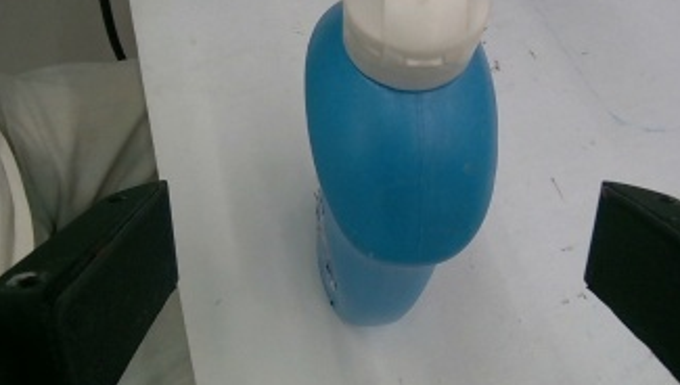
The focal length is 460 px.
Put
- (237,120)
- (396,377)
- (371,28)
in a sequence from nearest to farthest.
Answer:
(371,28) < (396,377) < (237,120)

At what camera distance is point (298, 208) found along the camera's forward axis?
28.2cm

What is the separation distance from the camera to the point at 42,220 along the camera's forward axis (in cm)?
42.4

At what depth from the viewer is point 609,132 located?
0.307 metres

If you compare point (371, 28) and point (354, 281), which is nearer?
point (371, 28)

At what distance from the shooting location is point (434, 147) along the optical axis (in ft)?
0.354

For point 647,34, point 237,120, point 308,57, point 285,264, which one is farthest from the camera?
point 647,34

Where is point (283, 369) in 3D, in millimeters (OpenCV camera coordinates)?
(-30, 94, 246)

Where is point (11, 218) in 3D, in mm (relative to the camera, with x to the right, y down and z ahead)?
(-270, 21, 370)

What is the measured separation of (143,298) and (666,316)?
0.092 metres

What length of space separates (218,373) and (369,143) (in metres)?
0.188

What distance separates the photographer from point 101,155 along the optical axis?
453mm

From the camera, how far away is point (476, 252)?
10.73 inches

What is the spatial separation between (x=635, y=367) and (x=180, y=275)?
257 mm

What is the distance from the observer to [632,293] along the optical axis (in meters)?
0.086

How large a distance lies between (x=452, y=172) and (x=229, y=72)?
25.1 cm

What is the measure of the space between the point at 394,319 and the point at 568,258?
120 mm

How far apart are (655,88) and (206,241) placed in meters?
0.327

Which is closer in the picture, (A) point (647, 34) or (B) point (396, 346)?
(B) point (396, 346)

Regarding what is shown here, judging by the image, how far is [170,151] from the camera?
0.972ft

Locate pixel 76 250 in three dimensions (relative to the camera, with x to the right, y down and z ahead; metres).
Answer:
(-0.040, 0.009, 0.068)

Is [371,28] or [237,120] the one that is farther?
[237,120]

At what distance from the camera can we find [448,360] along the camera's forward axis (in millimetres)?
249
